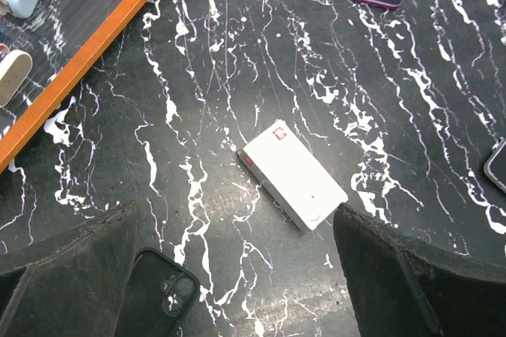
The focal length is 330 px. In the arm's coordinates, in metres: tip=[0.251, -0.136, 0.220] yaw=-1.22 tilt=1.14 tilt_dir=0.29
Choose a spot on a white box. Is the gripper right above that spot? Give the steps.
White box: at (276, 157)
Where the gripper would land: (216, 237)
Gap right in the picture ≈ 0.060 m
Gap up in the picture ≈ 0.079 m
Picture right, in the arm's axes = (cos(yaw), sin(yaw)) = (cos(-1.22), sin(-1.22)) = (0.344, -0.939)
Picture up, in the arm's axes = (-sin(yaw), cos(yaw)) = (0.939, 0.344)
Move = gap right × picture right + gap up × picture up = 0.060 × (0.344, -0.939) + 0.079 × (0.939, 0.344) = (0.095, -0.029) m
Target = tip + move = (0.251, -0.136) + (0.095, -0.029) = (0.346, -0.165) m
Distance to move = √(0.095² + (-0.029)²) = 0.099 m
Lined up (within 0.02 m)? 0.099 ≥ 0.02, so no
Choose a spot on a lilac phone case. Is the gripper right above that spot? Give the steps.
Lilac phone case: at (391, 7)
Where the gripper would land: (216, 237)
Gap right in the picture ≈ 0.230 m
Gap up in the picture ≈ 0.305 m
Picture right, in the arm's axes = (cos(yaw), sin(yaw)) = (cos(-1.22), sin(-1.22)) = (0.344, -0.939)
Picture up, in the arm's axes = (-sin(yaw), cos(yaw)) = (0.939, 0.344)
Move = gap right × picture right + gap up × picture up = 0.230 × (0.344, -0.939) + 0.305 × (0.939, 0.344) = (0.366, -0.111) m
Target = tip + move = (0.251, -0.136) + (0.366, -0.111) = (0.617, -0.247) m
Distance to move = √(0.366² + (-0.111)²) = 0.382 m
Lined up (within 0.02 m)? 0.382 ≥ 0.02, so no
